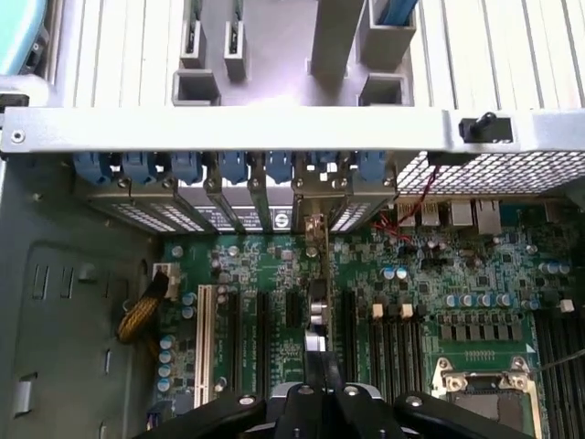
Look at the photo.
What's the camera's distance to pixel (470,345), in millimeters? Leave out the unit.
261

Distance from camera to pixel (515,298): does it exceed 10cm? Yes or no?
yes

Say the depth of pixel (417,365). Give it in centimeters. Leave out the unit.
25.7

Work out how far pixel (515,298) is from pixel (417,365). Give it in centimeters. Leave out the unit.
9.1

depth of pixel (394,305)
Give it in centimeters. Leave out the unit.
25.2

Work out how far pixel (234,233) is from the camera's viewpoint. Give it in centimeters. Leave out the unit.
27.5

